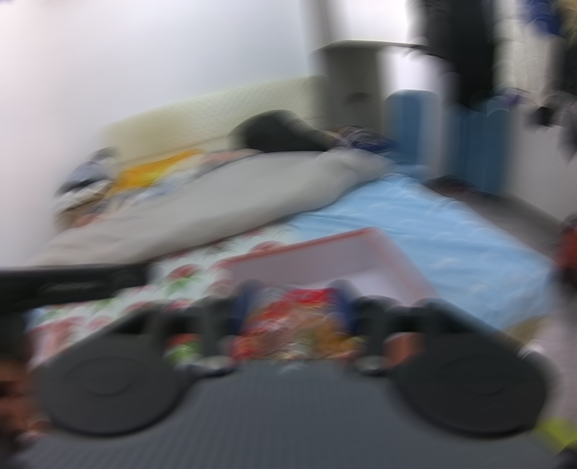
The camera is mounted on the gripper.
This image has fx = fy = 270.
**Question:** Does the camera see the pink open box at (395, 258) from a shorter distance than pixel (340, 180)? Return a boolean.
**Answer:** true

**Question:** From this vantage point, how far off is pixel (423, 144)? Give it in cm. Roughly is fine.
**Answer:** roughly 165 cm

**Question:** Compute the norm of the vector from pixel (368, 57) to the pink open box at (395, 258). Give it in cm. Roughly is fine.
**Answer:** roughly 199 cm

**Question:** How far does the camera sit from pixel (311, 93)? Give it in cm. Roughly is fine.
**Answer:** roughly 208 cm

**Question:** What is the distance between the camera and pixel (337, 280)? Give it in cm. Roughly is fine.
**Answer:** roughly 63 cm

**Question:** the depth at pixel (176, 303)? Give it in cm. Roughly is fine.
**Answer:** roughly 62 cm

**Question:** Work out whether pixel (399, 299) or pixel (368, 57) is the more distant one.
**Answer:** pixel (368, 57)

